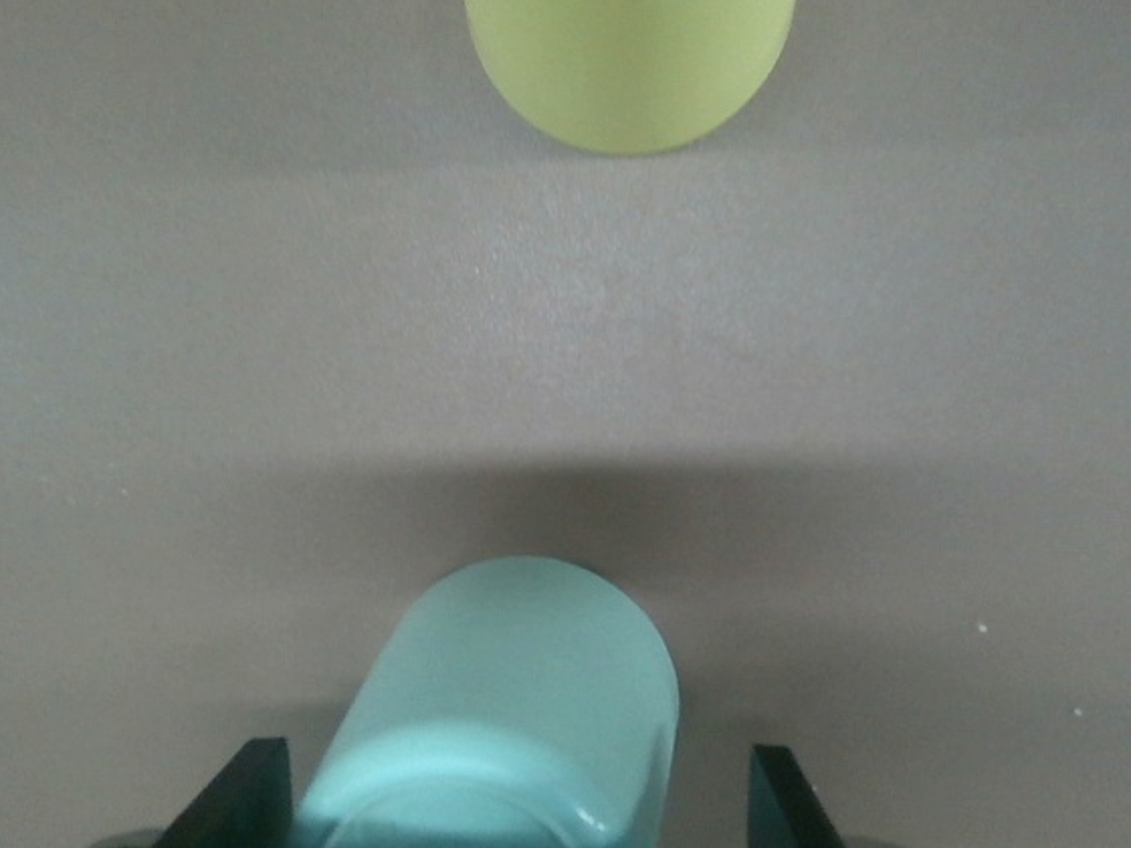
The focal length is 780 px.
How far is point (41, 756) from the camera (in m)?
0.208
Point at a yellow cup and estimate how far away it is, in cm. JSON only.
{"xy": [610, 71], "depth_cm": 14.9}
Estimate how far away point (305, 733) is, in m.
0.203
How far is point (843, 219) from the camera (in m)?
0.181
